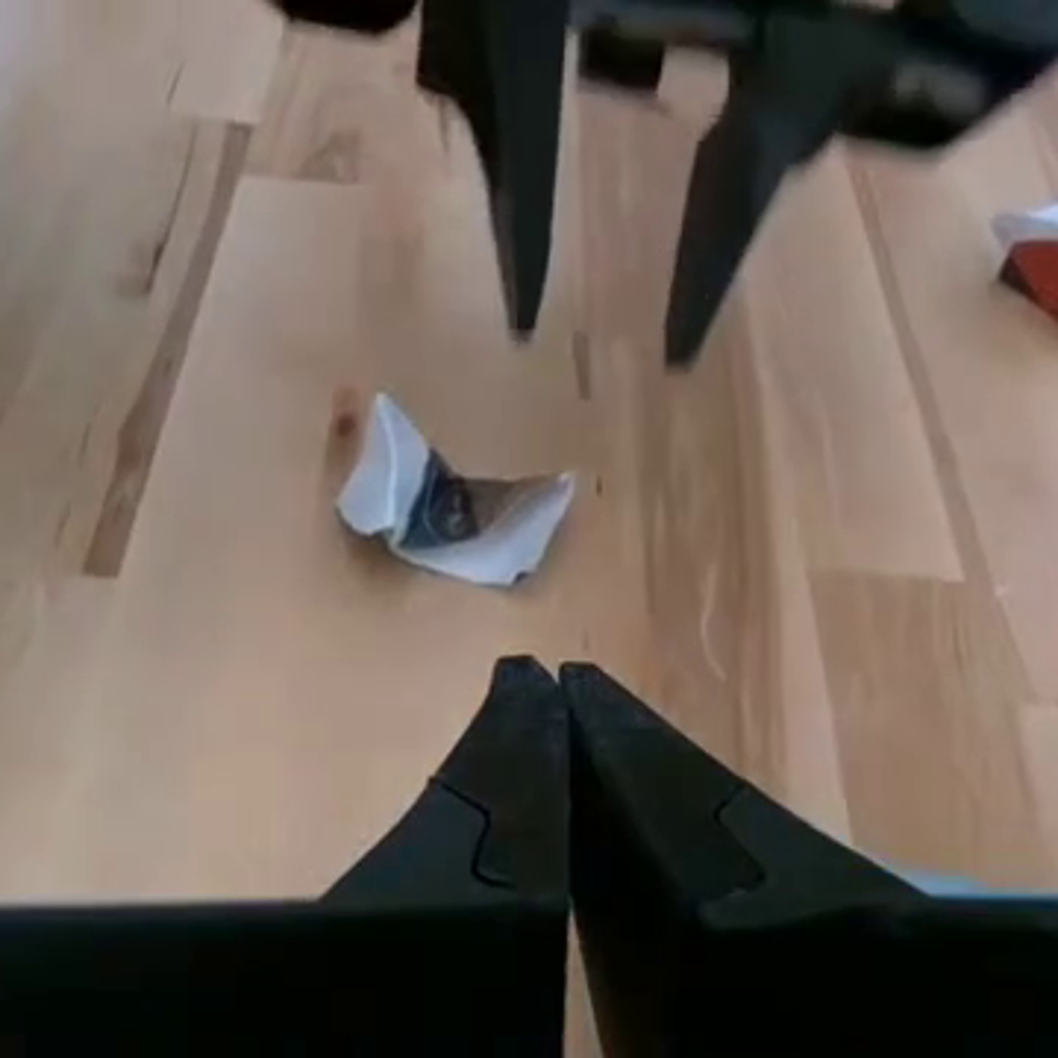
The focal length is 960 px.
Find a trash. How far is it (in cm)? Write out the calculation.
Location: (465, 527)
Endpoints: (356, 461), (549, 542)
Apparent span = √((549 − 356)² + (542 − 461)²) = 209 px
True span ≈ 5.4 cm
Distance from the camera = focal length × true span / apparent span = 960 × 5.4 / 209 = 24.8 cm
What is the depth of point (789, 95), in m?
0.207
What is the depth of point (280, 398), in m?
0.272
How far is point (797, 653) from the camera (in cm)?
23.6
